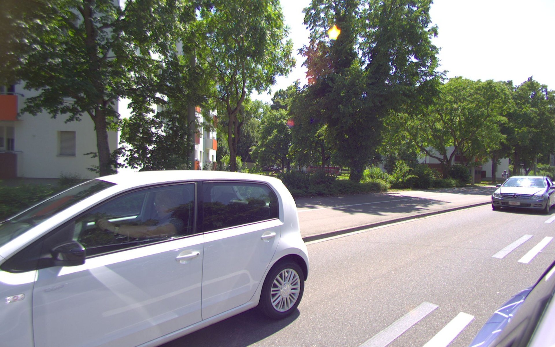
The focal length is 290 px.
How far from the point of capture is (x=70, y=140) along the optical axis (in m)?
14.3

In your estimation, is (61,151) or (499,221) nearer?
(499,221)

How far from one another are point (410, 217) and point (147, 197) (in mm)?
8810

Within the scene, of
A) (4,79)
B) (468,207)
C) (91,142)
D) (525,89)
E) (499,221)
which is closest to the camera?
(4,79)

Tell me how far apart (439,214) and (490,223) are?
1.68 meters

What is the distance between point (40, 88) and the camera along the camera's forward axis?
8245 millimetres

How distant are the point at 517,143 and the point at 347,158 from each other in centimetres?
3744

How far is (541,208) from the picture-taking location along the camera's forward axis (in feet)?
36.0

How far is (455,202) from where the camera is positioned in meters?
13.2

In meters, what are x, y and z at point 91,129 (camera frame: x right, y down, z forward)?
(-8.99, -1.94, 14.17)

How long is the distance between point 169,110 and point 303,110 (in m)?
6.83

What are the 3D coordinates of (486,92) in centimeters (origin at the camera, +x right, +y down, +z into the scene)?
(1659, -578, 2235)

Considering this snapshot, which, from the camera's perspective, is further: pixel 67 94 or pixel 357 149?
pixel 357 149

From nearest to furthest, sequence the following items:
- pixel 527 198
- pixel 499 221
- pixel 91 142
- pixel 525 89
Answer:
1. pixel 499 221
2. pixel 527 198
3. pixel 91 142
4. pixel 525 89

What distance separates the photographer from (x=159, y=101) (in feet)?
34.0

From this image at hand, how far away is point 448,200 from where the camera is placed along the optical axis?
548 inches

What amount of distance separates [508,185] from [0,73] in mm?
18053

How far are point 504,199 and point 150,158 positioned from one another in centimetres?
1403

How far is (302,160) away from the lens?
115ft

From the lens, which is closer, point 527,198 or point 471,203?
point 527,198

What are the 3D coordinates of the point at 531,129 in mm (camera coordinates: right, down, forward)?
(31151, -4683, 34648)

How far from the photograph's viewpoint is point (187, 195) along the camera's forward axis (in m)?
2.57

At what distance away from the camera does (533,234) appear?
6.94 meters
